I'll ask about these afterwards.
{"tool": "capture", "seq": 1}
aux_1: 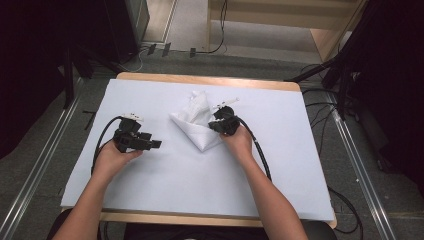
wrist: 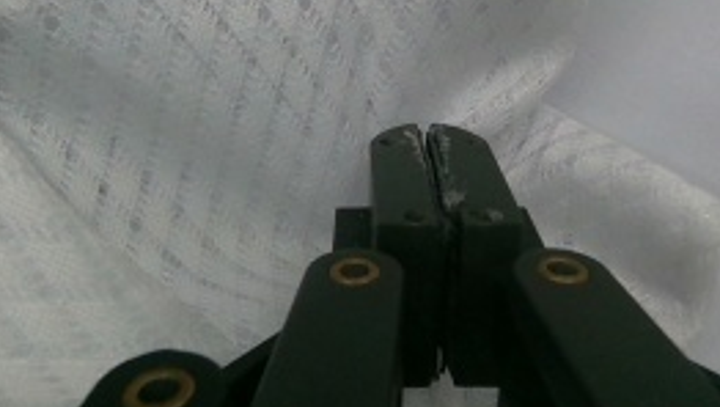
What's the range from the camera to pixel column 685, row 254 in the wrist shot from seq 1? 9.5 cm
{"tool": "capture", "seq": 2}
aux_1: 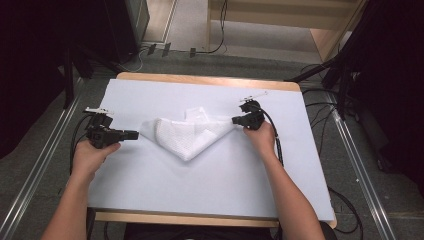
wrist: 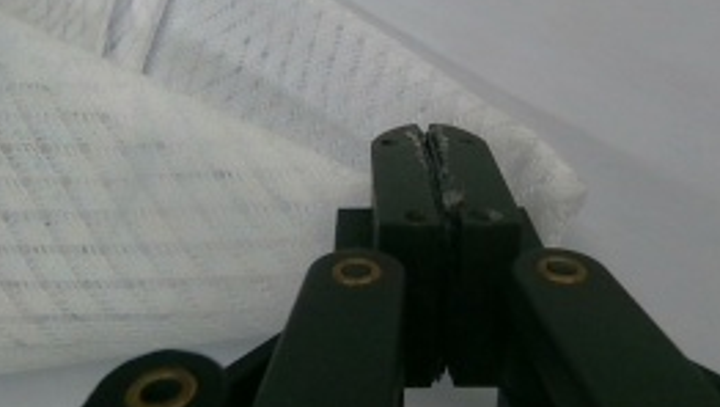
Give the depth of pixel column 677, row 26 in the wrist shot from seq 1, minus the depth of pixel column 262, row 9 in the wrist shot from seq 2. -2.2 cm
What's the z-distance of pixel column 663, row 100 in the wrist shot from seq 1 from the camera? 11.3 cm
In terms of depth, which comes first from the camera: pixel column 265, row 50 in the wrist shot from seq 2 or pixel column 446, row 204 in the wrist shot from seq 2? pixel column 446, row 204 in the wrist shot from seq 2
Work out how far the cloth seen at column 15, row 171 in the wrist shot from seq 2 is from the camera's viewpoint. 13.6 cm
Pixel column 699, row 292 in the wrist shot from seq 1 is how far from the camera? 9.9 cm
